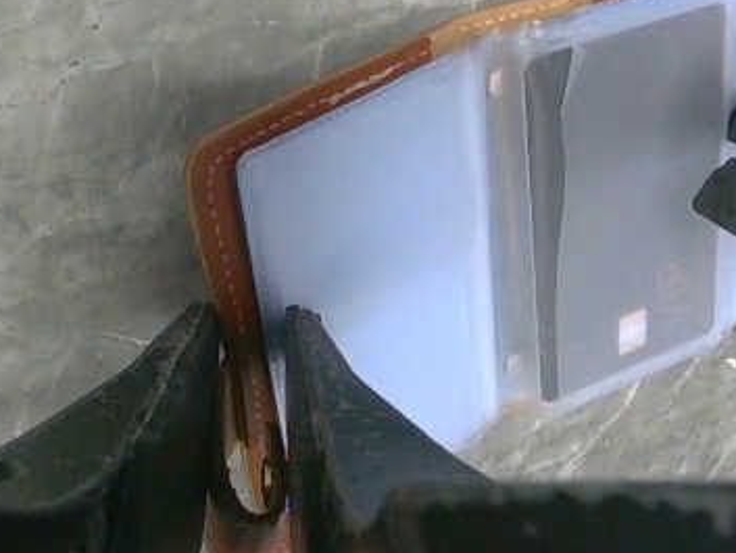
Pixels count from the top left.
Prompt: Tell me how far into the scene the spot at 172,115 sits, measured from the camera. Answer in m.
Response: ~0.148m

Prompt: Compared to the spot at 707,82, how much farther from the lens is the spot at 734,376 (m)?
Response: ~0.065m

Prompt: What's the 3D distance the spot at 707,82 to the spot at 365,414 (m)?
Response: ~0.135m

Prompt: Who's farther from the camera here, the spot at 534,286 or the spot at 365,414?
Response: The spot at 534,286

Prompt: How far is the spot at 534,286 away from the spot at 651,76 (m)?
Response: ~0.053m

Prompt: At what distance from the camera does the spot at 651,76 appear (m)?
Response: ~0.185m

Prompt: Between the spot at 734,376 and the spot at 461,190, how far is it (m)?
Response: ~0.131m

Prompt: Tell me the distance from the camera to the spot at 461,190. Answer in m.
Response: ~0.176m

